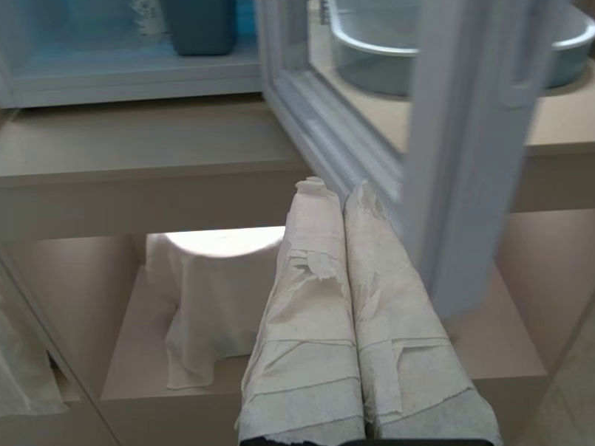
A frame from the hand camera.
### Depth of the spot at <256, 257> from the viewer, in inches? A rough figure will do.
31 inches.

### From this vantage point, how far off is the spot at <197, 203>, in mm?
557 millimeters.

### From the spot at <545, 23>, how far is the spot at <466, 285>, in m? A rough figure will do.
0.16 meters.

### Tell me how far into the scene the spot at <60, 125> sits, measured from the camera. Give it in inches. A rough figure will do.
24 inches.

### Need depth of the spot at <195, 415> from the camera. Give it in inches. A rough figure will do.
35 inches.

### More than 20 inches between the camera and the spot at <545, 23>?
No.

